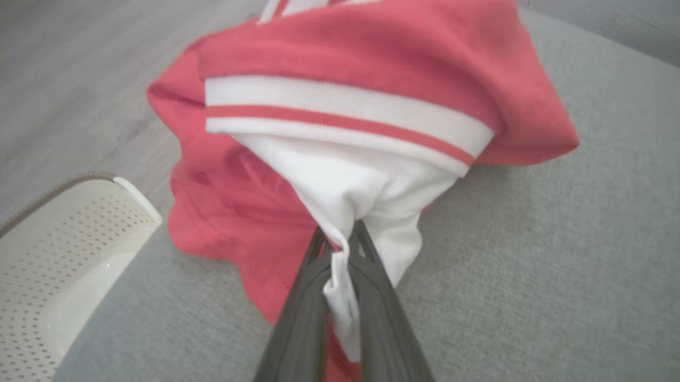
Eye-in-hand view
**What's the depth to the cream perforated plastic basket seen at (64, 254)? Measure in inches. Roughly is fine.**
Depth: 16 in.

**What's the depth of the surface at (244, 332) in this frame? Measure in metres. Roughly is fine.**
0.10 m.

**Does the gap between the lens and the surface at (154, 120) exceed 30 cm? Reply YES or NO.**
YES

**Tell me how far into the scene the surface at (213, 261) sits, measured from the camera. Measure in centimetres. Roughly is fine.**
Looks like 12 cm.

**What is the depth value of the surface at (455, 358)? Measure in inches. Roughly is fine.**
Around 4 in.

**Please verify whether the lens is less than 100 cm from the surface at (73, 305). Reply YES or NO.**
YES

